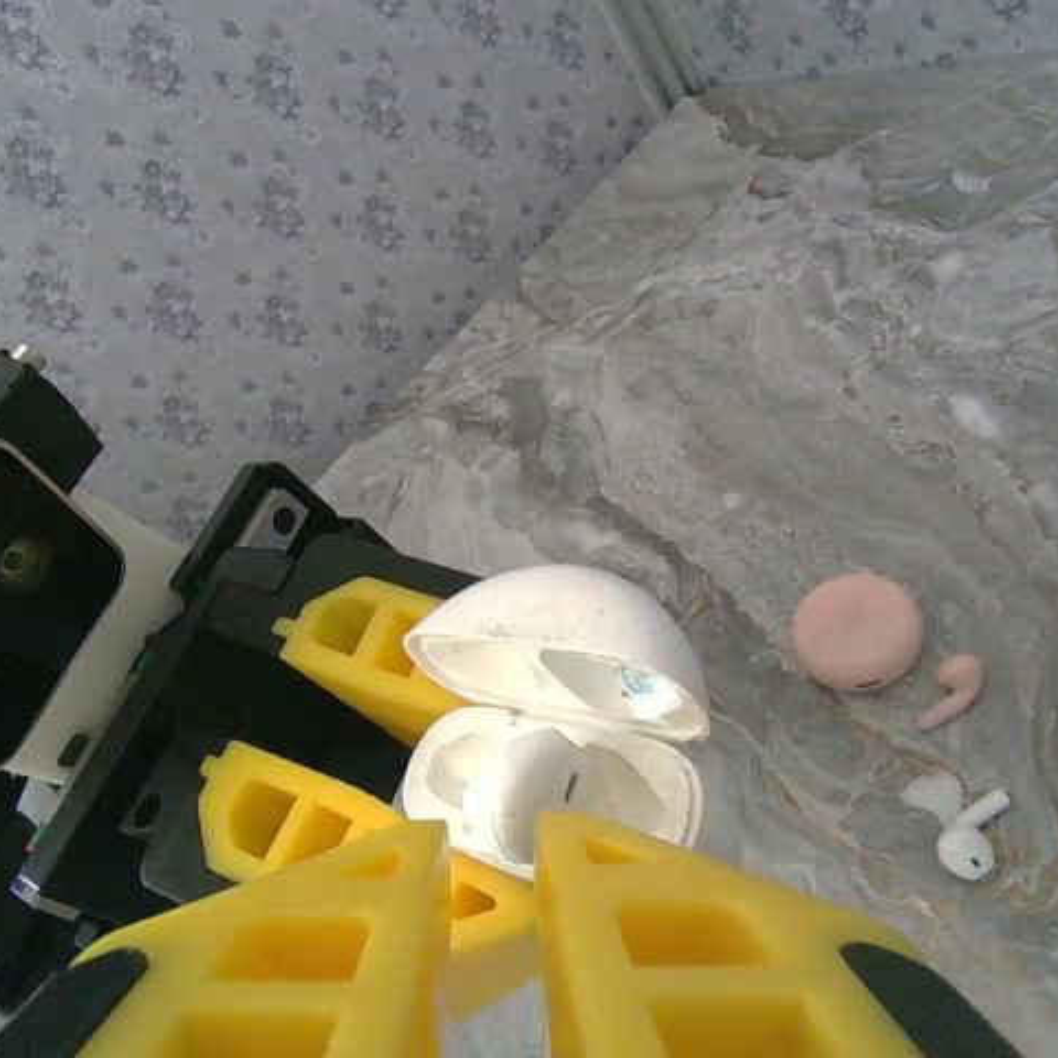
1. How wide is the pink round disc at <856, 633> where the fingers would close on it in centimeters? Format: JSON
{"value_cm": 4.7}
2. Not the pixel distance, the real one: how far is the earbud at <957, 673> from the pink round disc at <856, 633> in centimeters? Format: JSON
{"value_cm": 3.7}
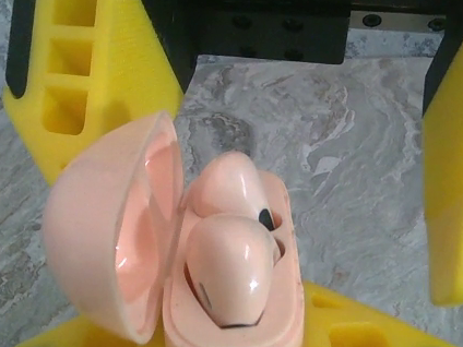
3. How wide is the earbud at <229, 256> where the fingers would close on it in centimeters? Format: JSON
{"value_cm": 1.2}
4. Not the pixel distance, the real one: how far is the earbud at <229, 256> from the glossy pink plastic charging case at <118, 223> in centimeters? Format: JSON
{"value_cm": 1.5}
